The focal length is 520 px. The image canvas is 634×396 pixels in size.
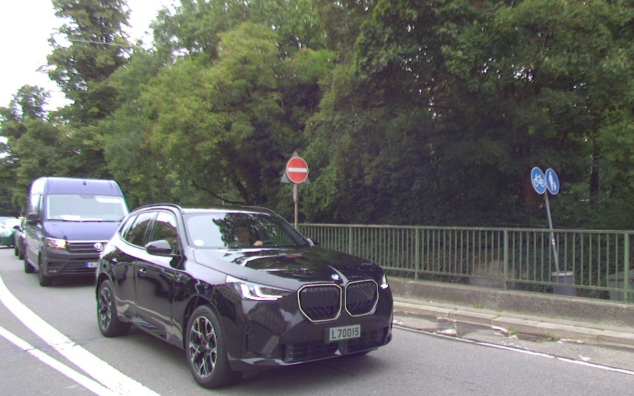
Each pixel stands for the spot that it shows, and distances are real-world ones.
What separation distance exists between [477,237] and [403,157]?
3.97 m

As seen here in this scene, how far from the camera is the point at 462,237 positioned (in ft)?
52.0

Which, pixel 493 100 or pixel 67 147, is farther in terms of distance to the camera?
pixel 67 147

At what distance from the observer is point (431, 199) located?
16911 millimetres

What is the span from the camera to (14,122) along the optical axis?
203 feet

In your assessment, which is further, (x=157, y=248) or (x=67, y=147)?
(x=67, y=147)

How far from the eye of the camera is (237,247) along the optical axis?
687 cm

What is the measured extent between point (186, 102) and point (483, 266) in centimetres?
1237

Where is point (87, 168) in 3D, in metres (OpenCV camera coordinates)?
(-17.96, -2.28, 43.93)

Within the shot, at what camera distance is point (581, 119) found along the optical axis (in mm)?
13534

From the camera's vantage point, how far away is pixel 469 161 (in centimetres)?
1327

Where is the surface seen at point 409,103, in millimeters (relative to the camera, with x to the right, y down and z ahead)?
(2141, -2111, 11789)

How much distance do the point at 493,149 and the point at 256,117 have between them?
39.7ft

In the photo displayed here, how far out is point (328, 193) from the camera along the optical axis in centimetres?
2021

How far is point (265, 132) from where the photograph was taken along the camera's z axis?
2213cm

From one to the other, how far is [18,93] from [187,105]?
51277 millimetres

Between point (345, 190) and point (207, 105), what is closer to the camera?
point (345, 190)

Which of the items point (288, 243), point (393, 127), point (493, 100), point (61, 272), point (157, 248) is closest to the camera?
point (157, 248)

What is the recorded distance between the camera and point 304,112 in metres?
22.7

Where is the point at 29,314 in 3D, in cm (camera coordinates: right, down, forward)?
(-449, 181, 881)

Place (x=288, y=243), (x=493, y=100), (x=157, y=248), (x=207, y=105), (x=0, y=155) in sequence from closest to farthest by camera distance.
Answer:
(x=157, y=248) < (x=288, y=243) < (x=493, y=100) < (x=207, y=105) < (x=0, y=155)

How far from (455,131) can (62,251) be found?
1140 centimetres

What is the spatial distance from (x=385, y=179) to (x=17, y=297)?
446 inches
